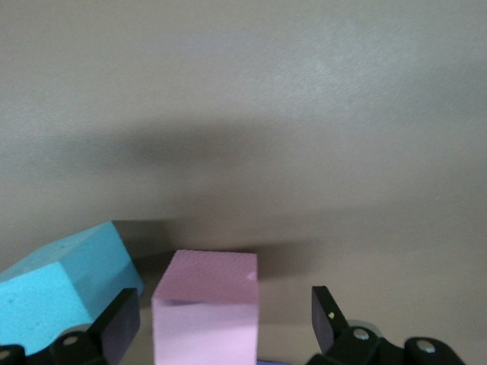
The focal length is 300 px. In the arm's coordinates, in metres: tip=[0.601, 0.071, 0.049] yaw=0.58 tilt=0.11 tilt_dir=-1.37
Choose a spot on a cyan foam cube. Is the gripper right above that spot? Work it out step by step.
Cyan foam cube: at (56, 290)
Spot straight below the gripper: (228, 276)
Gap right in the picture ≈ -0.091 m
Gap up in the picture ≈ 0.003 m
Picture right, in the arm's axes = (cos(yaw), sin(yaw)) = (cos(0.58), sin(0.58)) = (0.836, 0.548)
Picture up, in the arm's axes = (-sin(yaw), cos(yaw)) = (-0.548, 0.836)
Move = gap right × picture right + gap up × picture up = -0.091 × (0.836, 0.548) + 0.003 × (-0.548, 0.836) = (-0.078, -0.047) m
Goal = tip + move = (0.601, 0.071) + (-0.078, -0.047) = (0.523, 0.024) m
Length of the move = √((-0.078)² + (-0.047)²) = 0.091 m
Lined up (within 0.02 m)? 0.091 ≥ 0.02, so no
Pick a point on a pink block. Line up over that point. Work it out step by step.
Pink block: at (205, 298)
Spot straight below the gripper: (228, 276)
Gap right in the picture ≈ -0.011 m
Gap up in the picture ≈ -0.005 m
Picture right, in the arm's axes = (cos(yaw), sin(yaw)) = (cos(0.58), sin(0.58)) = (0.836, 0.548)
Picture up, in the arm's axes = (-sin(yaw), cos(yaw)) = (-0.548, 0.836)
Move = gap right × picture right + gap up × picture up = -0.011 × (0.836, 0.548) + (-0.005) × (-0.548, 0.836) = (-0.006, -0.010) m
Goal = tip + move = (0.601, 0.071) + (-0.006, -0.010) = (0.595, 0.061) m
Length of the move = √((-0.006)² + (-0.010)²) = 0.012 m
Lined up before moving (within 0.02 m)? 0.012 < 0.02, so yes
